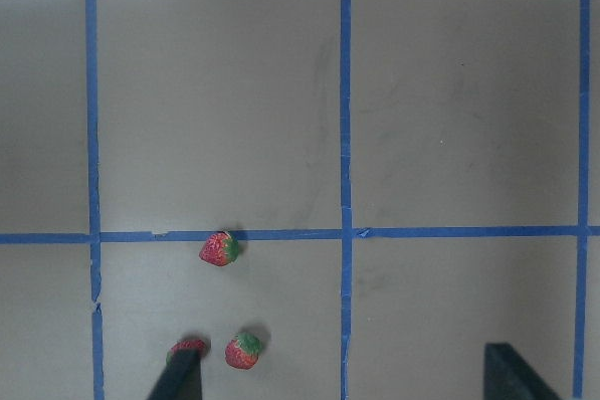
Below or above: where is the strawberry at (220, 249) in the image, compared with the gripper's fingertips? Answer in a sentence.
In the image, the strawberry at (220, 249) is above the gripper's fingertips.
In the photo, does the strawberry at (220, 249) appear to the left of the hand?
yes
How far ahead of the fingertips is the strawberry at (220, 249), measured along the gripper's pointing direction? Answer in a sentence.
To be level with the strawberry at (220, 249), the gripper must still advance 267 millimetres.
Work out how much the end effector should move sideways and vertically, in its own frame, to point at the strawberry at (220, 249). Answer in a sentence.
In the end effector's frame, pointing the fingers straight at the strawberry at (220, 249) calls for a shift of 92 millimetres to the left and 27 millimetres down.
